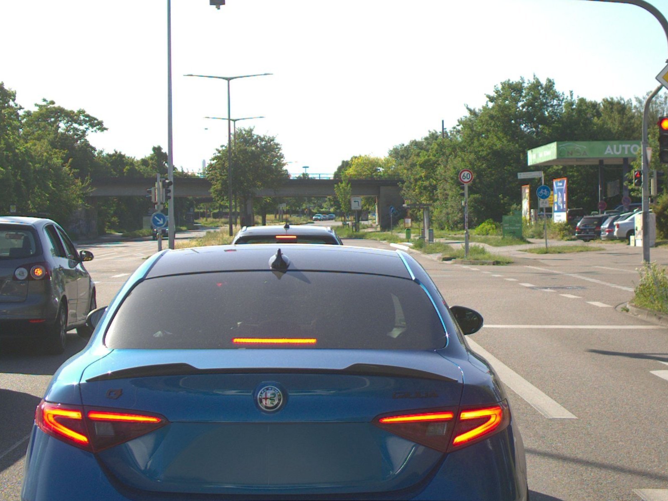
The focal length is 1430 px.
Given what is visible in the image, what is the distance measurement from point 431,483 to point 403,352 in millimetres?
451

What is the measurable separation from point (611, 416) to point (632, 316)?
12.1 m

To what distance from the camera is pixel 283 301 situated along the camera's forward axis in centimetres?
499

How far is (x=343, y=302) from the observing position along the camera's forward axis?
5.28 meters

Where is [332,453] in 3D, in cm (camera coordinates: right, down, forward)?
(-1, 65, 462)

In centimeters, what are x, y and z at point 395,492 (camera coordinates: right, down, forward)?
(20, 78, 464)

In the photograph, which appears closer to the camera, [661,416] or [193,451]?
[193,451]

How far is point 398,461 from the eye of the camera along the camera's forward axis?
4588mm

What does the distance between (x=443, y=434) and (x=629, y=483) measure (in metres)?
4.22

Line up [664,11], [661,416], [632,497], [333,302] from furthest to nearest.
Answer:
[664,11] → [661,416] → [632,497] → [333,302]

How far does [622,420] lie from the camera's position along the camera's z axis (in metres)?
11.3

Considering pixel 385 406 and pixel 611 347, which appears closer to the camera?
pixel 385 406

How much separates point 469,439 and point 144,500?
1.07 meters

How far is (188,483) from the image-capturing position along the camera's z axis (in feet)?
15.1

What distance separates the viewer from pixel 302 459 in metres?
4.67

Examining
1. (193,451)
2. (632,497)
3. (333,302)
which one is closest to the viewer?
(193,451)

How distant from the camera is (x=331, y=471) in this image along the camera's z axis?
15.1 ft

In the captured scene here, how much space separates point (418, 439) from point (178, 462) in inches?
30.6

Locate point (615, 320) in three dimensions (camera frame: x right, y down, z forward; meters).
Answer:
(4.41, 1.09, 22.44)

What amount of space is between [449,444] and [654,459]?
5151 millimetres

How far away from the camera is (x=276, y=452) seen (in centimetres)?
458

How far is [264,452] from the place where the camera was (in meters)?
4.53

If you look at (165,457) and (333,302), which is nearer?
(165,457)
